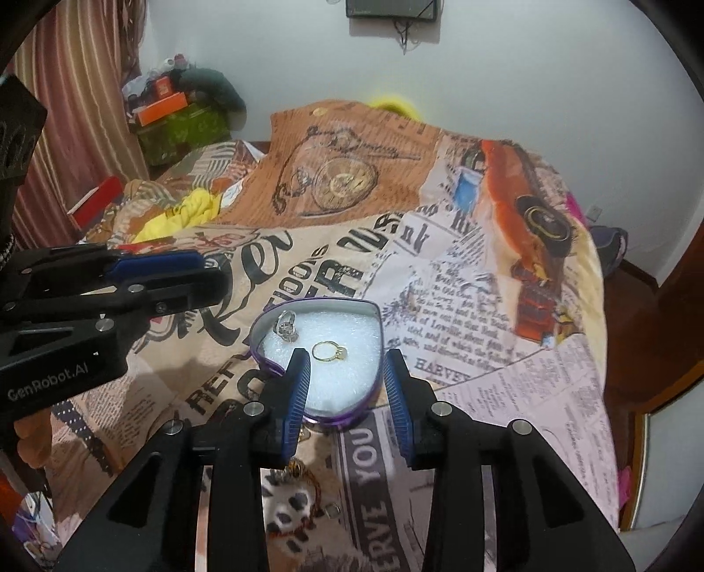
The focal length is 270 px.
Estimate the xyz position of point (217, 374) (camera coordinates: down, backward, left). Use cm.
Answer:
(6.8, -19.6, 10.1)

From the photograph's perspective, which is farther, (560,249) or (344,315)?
(560,249)

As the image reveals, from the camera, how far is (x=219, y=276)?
0.120 metres

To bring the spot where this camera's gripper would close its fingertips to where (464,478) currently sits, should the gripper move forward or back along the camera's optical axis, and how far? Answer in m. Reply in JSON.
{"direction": "back", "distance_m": 0.081}

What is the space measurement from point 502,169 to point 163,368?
27.87 inches

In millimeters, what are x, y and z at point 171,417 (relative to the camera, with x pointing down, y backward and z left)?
(96, -160, 130)

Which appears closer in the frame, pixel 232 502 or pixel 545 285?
pixel 232 502

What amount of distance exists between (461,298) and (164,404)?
281 mm

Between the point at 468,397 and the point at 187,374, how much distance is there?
0.772ft

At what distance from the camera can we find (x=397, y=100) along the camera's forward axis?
1047 mm

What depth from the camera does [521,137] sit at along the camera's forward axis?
920 millimetres

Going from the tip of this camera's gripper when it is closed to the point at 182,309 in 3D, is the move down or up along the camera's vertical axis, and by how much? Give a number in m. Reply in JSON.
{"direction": "up", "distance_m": 0.028}

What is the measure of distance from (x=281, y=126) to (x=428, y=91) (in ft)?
2.811

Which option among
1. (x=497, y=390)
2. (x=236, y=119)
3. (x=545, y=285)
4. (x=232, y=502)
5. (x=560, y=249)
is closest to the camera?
(x=232, y=502)

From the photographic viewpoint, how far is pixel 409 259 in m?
0.265

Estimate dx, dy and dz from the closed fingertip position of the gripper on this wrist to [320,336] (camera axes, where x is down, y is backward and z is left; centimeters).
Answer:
(-0.2, -7.4, 1.8)

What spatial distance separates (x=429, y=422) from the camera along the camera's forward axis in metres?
0.074

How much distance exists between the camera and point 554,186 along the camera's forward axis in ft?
1.471

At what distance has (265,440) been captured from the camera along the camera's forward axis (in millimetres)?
68

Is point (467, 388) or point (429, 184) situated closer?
point (467, 388)

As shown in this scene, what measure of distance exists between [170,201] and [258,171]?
0.402 m

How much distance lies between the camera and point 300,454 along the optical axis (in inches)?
6.28

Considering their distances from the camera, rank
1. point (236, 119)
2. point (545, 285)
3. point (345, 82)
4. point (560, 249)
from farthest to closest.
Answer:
point (236, 119) → point (345, 82) → point (560, 249) → point (545, 285)

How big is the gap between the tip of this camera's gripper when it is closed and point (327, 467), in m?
0.085

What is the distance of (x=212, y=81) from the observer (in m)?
1.020

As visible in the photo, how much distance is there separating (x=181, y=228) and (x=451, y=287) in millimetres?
497

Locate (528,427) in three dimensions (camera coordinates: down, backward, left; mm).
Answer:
(42, -62, -57)
